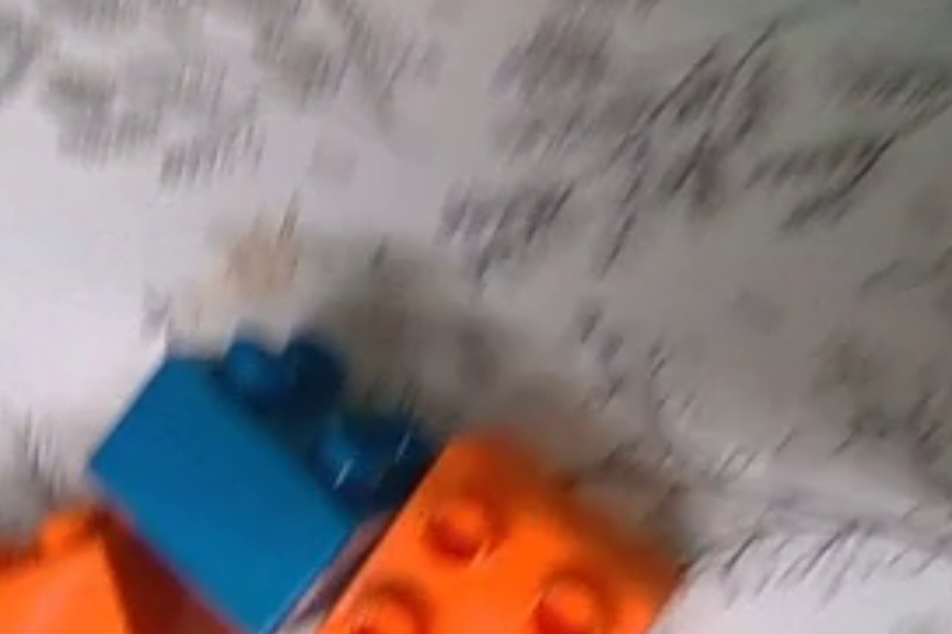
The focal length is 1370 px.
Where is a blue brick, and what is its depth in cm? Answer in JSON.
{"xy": [239, 460], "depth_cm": 15.7}
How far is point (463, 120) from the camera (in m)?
0.185
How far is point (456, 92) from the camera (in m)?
0.186
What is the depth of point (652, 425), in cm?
17.5
